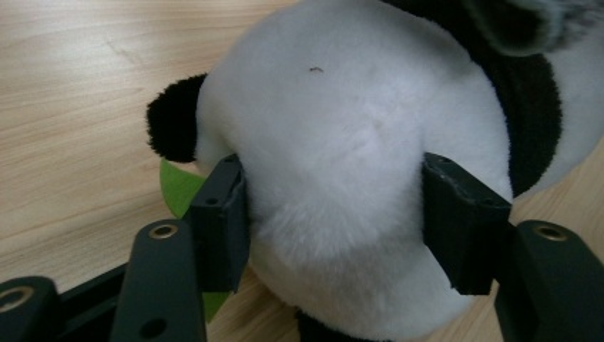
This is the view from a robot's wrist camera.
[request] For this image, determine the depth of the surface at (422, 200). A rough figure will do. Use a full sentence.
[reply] The surface at (422, 200) is at a depth of 92 mm.
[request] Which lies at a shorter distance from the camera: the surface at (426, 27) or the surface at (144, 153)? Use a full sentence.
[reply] Of the surface at (426, 27) and the surface at (144, 153), the camera is closer to the surface at (426, 27).
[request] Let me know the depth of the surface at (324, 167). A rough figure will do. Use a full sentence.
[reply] The z-distance from the camera to the surface at (324, 167) is 100 mm.
